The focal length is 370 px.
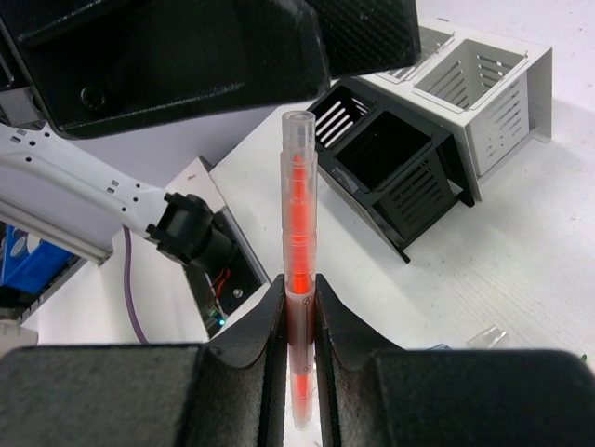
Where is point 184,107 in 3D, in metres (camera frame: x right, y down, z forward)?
(-0.028, -0.028, 0.085)

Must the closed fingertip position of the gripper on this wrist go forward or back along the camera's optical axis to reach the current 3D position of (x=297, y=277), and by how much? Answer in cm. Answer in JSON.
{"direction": "back", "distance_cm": 3.7}

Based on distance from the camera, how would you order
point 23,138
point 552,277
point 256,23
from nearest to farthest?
point 256,23, point 552,277, point 23,138

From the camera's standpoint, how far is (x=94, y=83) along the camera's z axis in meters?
0.093

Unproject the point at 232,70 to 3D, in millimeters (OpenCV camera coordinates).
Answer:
(-15, -32, 74)

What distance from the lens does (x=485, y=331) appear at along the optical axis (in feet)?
1.178

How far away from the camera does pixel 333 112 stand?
47.6 centimetres

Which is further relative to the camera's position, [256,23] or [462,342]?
[462,342]

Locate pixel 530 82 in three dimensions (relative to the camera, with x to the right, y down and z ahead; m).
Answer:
(0.224, -0.145, 0.358)

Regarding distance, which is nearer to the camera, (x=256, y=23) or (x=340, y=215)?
(x=256, y=23)

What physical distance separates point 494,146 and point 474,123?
0.068 m

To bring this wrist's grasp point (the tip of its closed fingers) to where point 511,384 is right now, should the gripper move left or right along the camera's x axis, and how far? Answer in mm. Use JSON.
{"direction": "right", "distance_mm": 20}

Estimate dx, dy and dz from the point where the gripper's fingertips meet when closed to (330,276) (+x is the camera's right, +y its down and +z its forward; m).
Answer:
(0.035, 0.044, 0.337)

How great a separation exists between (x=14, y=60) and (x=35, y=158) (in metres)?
0.373

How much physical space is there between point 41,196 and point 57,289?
285mm

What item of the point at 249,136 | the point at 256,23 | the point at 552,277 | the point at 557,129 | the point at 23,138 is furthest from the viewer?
the point at 249,136

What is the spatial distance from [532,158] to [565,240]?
0.362 feet

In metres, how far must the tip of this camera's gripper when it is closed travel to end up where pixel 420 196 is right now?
0.274

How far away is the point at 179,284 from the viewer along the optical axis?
63.1cm

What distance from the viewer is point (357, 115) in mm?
487

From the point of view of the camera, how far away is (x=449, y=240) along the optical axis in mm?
426

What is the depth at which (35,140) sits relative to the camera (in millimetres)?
395

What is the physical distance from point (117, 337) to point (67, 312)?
8.35 inches

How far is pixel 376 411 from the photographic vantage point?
0.111 ft

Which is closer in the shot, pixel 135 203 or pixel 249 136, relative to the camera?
pixel 135 203

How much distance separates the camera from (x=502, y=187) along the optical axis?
0.424 meters

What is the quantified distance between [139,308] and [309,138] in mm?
655
